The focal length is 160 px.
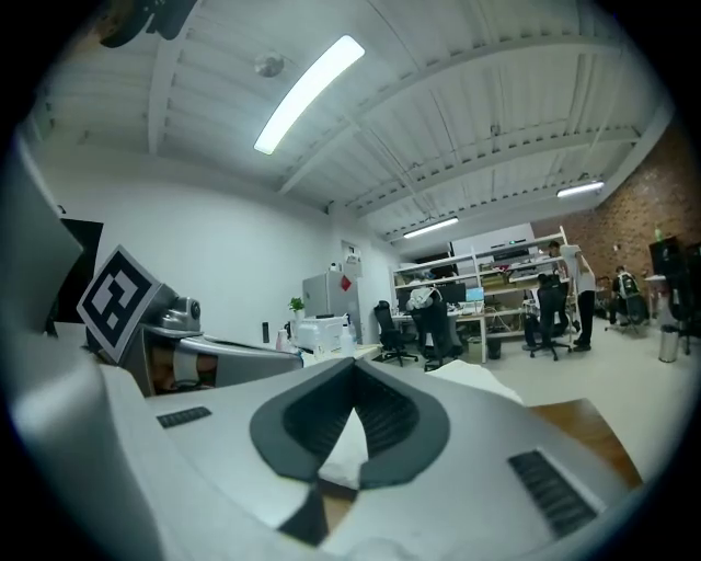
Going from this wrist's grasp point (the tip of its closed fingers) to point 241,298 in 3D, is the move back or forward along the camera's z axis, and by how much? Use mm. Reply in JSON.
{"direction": "forward", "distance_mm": 1382}

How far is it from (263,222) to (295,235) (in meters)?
0.454

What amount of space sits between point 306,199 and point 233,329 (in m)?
2.046

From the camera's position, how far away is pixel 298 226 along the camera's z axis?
2.176 m

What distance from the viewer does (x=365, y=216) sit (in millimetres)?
2881

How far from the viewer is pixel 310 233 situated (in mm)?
2316

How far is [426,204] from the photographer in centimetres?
285.9

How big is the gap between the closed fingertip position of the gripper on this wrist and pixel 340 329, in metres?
1.206

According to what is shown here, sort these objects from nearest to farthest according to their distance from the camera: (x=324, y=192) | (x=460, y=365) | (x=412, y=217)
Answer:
(x=460, y=365) → (x=324, y=192) → (x=412, y=217)

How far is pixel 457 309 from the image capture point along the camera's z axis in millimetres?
2613

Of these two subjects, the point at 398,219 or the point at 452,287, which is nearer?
the point at 452,287

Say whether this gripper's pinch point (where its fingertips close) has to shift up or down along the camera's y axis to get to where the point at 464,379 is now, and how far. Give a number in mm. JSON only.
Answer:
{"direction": "down", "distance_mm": 250}

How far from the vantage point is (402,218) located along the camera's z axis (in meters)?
3.439

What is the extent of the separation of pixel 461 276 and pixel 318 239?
112.08 inches

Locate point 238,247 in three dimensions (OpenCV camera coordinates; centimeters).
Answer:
(-124.1, -34.8, 153.2)

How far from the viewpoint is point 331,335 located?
1180 millimetres

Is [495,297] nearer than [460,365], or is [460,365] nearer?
[460,365]

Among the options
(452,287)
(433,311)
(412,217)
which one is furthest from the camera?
(412,217)

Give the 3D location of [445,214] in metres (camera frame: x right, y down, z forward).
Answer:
(2.056, -1.458, 3.229)

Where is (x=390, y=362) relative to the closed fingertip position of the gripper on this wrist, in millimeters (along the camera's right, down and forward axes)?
(659, 1402, 2540)

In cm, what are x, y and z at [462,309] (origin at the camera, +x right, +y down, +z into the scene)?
(187.5, 51.8, 246.9)

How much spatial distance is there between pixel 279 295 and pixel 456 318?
6.921 feet

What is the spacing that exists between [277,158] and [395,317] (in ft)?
10.963

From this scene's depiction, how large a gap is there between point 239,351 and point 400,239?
4.682 meters

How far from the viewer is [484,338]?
6.277ft

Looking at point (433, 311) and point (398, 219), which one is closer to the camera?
point (433, 311)

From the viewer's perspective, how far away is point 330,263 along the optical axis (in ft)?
8.275
